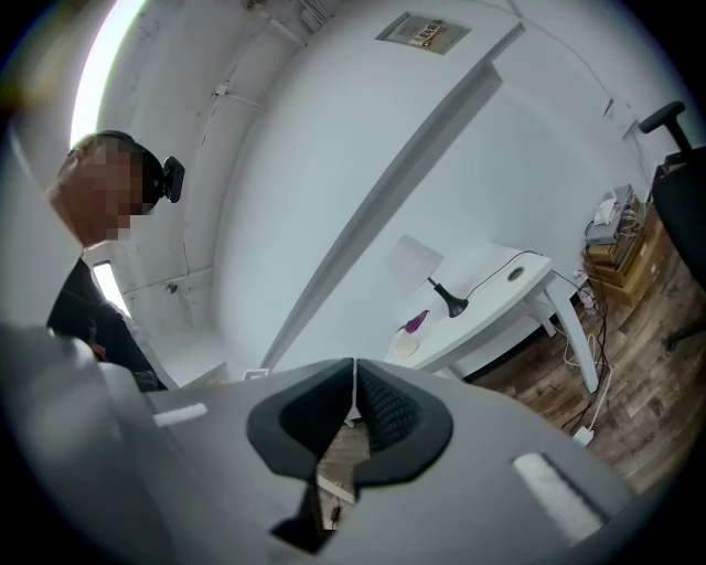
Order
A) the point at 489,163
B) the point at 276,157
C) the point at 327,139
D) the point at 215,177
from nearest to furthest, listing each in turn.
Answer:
the point at 489,163, the point at 327,139, the point at 276,157, the point at 215,177

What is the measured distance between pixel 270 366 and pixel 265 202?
2258mm

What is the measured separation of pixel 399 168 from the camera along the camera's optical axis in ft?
2.906

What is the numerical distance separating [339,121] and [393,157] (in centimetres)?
46.2

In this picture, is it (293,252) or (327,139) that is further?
(293,252)

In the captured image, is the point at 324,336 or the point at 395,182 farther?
the point at 324,336

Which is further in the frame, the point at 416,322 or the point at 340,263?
the point at 340,263

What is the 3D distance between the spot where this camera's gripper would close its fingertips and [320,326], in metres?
1.460

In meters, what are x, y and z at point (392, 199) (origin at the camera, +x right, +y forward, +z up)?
(0.220, 0.957, 0.474)

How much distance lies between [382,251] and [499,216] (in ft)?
2.372

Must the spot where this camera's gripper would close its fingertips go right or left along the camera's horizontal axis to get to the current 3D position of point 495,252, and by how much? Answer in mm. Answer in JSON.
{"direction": "right", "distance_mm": 660}

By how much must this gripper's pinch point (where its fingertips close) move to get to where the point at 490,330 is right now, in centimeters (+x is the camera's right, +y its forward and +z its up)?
(40.5, 29.8, -10.7)

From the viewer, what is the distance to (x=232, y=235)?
1.624 meters

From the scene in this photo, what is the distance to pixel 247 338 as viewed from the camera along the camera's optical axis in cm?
202.8

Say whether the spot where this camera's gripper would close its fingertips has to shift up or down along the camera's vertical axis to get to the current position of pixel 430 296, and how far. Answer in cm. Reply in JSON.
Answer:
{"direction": "down", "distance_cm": 7.1}

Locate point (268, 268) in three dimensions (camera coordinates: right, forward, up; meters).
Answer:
(-0.798, 1.419, 0.071)

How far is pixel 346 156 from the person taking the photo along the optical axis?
0.865 meters

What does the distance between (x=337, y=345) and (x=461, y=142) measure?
175.5 centimetres

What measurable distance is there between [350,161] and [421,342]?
3.353 ft

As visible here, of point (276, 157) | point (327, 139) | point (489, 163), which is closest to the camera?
point (489, 163)

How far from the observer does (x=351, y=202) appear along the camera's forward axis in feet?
3.046

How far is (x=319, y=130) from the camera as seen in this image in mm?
894

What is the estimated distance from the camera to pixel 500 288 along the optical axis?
433 millimetres

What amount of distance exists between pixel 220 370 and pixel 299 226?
11.680ft

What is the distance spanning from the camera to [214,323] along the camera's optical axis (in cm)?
272.1

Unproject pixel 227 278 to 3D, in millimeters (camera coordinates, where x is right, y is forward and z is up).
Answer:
(-1704, 1897, -28)

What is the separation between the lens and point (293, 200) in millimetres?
1114
